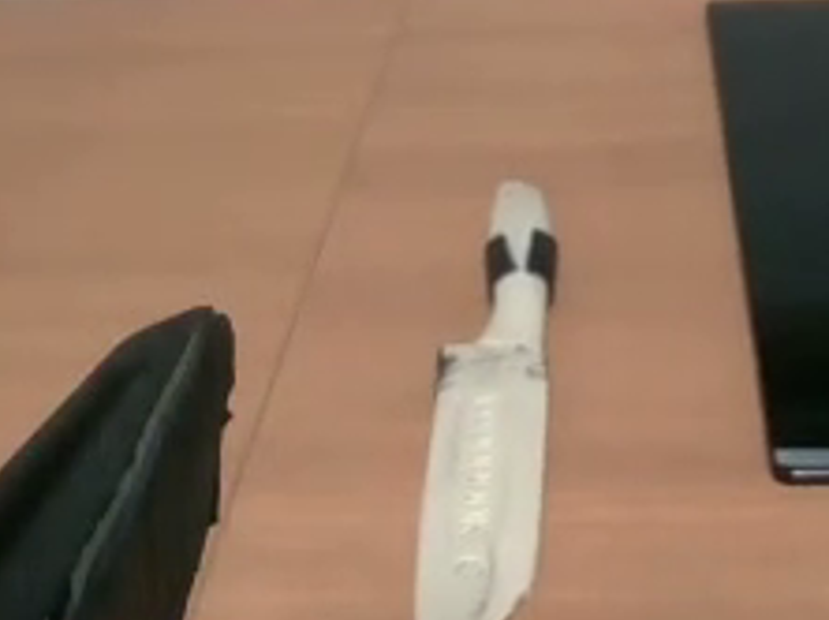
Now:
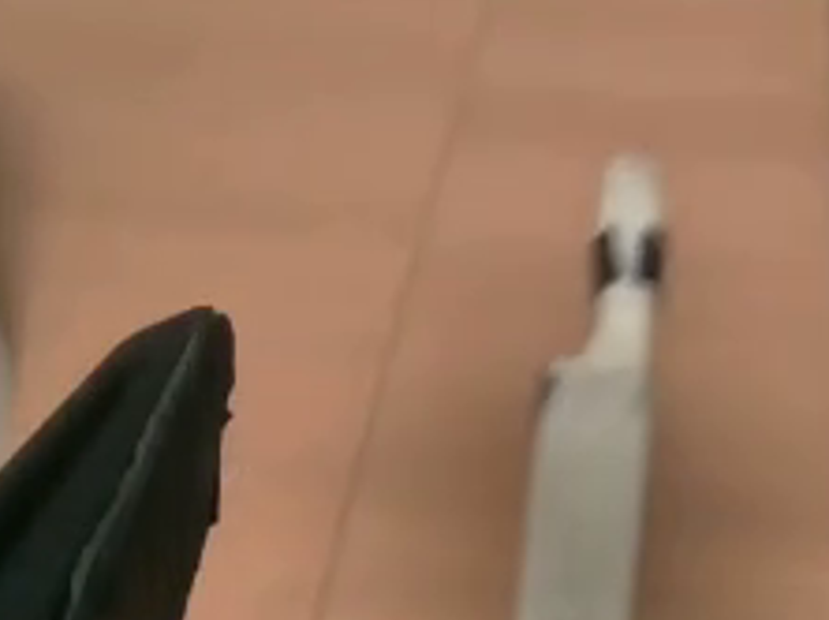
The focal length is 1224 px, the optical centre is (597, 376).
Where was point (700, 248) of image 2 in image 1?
[584, 258]
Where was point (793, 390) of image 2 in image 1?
[691, 357]
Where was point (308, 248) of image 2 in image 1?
[196, 283]
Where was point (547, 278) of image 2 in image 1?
[438, 289]
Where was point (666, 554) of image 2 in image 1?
[571, 503]
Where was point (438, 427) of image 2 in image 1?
[329, 416]
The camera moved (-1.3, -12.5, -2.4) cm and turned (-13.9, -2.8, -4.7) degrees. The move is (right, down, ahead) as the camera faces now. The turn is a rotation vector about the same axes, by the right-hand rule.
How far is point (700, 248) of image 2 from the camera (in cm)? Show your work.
Same point in image 1: (584, 258)
Lens distortion: small
With the camera's turn undone = (584, 258) rotated by (13.9, 2.8, 4.7) degrees = (668, -53)
Parallax in y = -53 - 248 = -301 px
Pixels from centre = -53 - 376 = -429 px
Depth = (focal length * move down - pixels from centre * move ahead) / parallax = (1224 * (-12.5) - (-429) * (-2.4)) / (-301) = (-15300 - 1029.6) / (-301) = -16329.6 / (-301) = 54.3 cm
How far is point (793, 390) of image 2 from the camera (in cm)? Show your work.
Same point in image 1: (691, 357)
Lens distortion: small
With the camera's turn undone = (691, 357) rotated by (13.9, 2.8, 4.7) degrees = (770, 63)
Parallax in y = 63 - 390 = -327 px
Pixels from centre = 63 - 376 = -313 px
Depth = (focal length * move down - pixels from centre * move ahead) / parallax = (1224 * (-12.5) - (-313) * (-2.4)) / (-327) = (-15300 - 751.2) / (-327) = -16051.2 / (-327) = 49.1 cm
